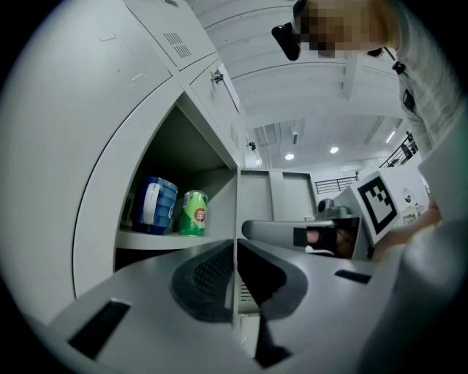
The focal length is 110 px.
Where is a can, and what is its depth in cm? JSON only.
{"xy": [192, 225], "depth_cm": 23.5}
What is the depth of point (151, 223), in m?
0.14
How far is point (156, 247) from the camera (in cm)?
12.2
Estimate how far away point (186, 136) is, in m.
0.26
